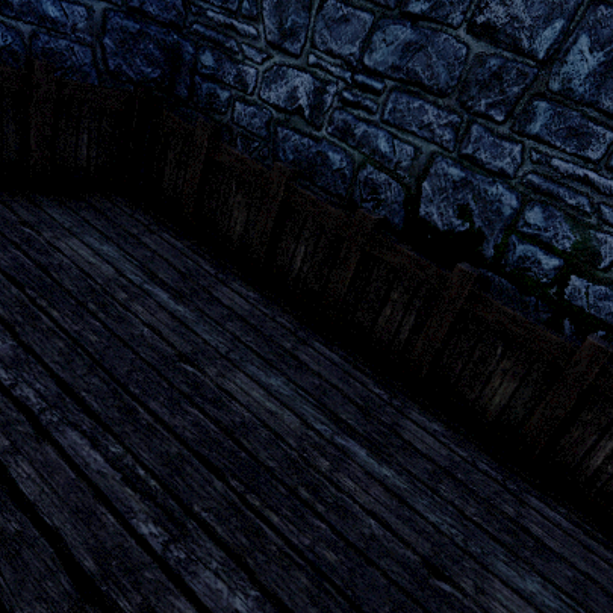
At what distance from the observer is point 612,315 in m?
3.17

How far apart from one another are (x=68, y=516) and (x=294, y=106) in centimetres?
376

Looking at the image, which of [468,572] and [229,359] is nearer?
[468,572]

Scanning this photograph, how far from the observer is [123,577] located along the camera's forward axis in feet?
6.30

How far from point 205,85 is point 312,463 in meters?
4.03

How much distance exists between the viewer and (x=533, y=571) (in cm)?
250

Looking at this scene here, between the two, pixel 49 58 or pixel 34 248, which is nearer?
pixel 34 248

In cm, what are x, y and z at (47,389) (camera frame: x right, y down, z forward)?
(-136, 46, 271)

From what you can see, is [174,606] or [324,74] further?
[324,74]

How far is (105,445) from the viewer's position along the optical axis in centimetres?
248

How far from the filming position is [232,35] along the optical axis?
489 centimetres

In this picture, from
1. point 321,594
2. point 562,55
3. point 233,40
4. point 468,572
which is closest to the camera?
point 321,594

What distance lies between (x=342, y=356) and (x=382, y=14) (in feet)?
8.79

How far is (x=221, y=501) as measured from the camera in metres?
2.36

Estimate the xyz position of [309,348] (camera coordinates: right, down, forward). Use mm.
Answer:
(41, 356, 3913)

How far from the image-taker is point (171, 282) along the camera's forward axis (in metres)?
4.17

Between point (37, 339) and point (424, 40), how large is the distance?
3.38 m

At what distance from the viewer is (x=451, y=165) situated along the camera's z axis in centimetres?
374

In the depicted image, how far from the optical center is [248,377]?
3.33 meters

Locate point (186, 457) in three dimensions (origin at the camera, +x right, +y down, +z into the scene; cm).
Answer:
(-61, 80, 255)

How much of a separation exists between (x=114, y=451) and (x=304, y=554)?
107 centimetres

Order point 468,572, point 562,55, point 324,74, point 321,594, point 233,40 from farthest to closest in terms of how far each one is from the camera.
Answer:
point 233,40, point 324,74, point 562,55, point 468,572, point 321,594

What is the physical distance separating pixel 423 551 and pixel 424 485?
0.51 m
